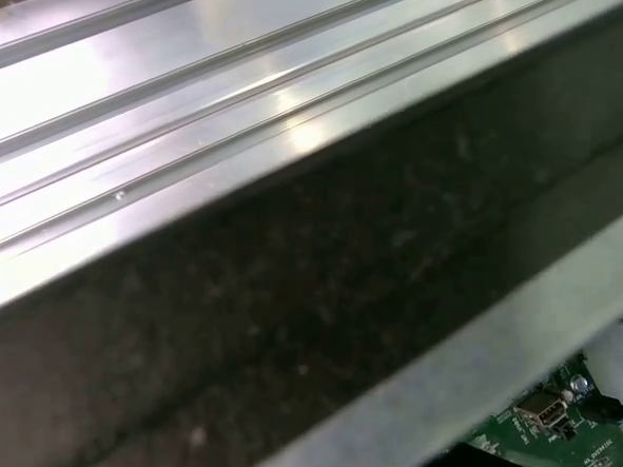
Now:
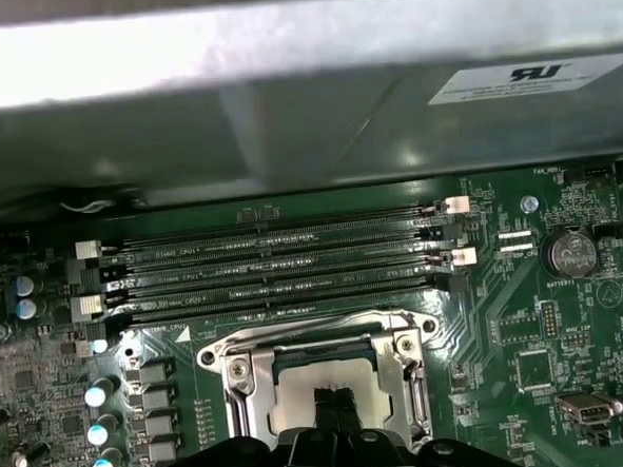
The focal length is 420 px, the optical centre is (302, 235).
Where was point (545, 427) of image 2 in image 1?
[517, 440]
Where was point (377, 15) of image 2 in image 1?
out of view
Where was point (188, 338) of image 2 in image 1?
out of view
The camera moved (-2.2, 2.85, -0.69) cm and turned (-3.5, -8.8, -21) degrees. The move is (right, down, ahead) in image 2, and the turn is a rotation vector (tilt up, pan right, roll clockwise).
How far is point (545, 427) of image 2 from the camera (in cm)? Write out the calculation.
Match in image 1: (517, 440)
Lens distortion: small
Without the rotation = (517, 440) rotated by (3.5, 8.8, 21) degrees = (504, 502)
Shift in y = 502 − 427 = 75 px
Pixels from centre = 502 − 235 = 267 px
Depth = (focal length × move down − pixels from centre × move ahead) ÷ shift = (420 × 2.85 − 267 × (-0.69)) ÷ 75 = (1197 − (-184.23)) ÷ 75 = 1381.23 ÷ 75 = 18.4 cm
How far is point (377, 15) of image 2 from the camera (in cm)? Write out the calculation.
Match in image 1: out of view, so can't triangulate
Depth by eye ≈ 2.9 cm
